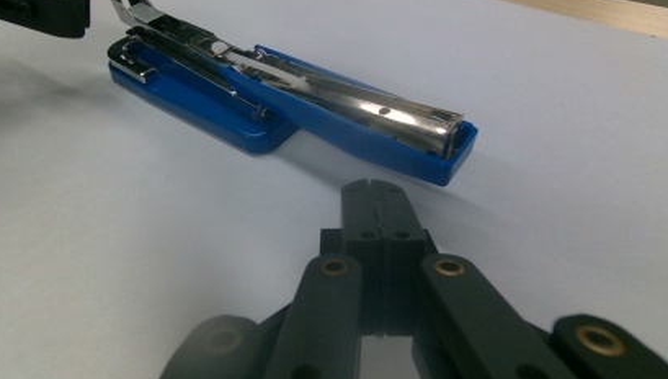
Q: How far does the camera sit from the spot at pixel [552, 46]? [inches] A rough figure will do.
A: 9
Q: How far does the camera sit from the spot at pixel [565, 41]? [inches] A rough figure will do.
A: 9
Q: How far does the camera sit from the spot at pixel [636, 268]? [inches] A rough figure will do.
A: 5
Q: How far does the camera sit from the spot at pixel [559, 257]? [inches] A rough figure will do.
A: 5
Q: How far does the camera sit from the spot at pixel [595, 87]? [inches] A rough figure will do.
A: 7
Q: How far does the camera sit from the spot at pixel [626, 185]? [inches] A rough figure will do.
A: 6
